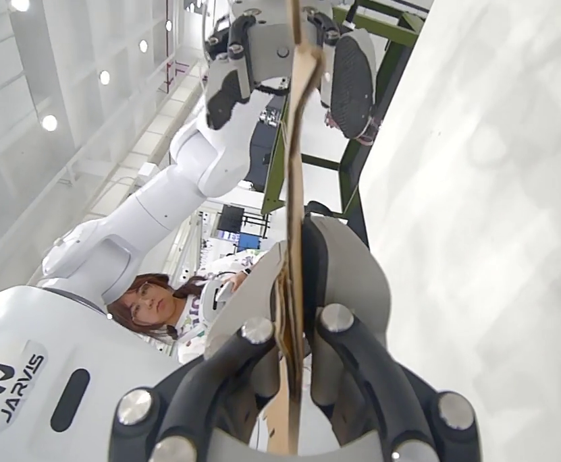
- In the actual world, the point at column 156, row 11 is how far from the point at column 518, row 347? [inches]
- About 286.5 in
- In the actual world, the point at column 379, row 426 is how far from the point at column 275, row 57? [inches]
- About 9.1 in
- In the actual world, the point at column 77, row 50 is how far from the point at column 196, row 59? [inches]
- About 92.6 in
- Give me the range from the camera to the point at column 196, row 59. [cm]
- About 649.1 cm
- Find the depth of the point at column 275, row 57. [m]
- About 0.225 m
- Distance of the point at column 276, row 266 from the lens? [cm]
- About 10.7 cm
